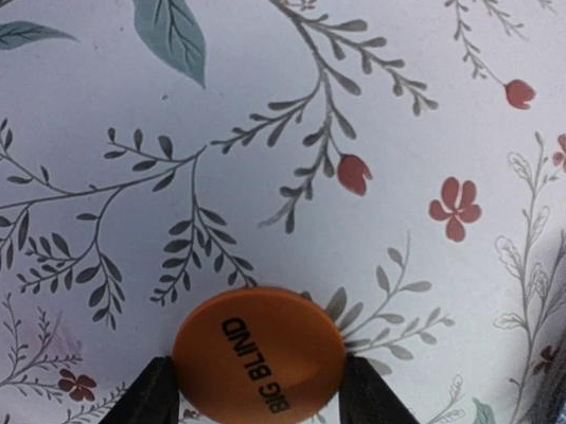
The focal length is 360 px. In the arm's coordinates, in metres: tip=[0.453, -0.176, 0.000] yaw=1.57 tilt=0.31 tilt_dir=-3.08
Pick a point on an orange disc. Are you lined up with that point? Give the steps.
Orange disc: at (259, 355)
Where the gripper would land: (259, 375)
Offset right in the picture ~ 0.001 m
Offset up in the picture ~ 0.009 m
Picture right, in the arm's axes = (cos(yaw), sin(yaw)) = (cos(1.57), sin(1.57)) = (0.001, 1.000)
Picture up, in the arm's axes = (-sin(yaw), cos(yaw)) = (-1.000, 0.001)
Move = offset right * picture right + offset up * picture up = 0.001 * (0.001, 1.000) + 0.009 * (-1.000, 0.001) = (-0.009, 0.001) m
Target = tip + move = (0.453, -0.176) + (-0.009, 0.001) = (0.444, -0.175) m
Length of the move = sqrt((-0.009)**2 + 0.001**2) = 0.009 m
Lined up (within 0.02 m)? 0.009 < 0.02, so yes
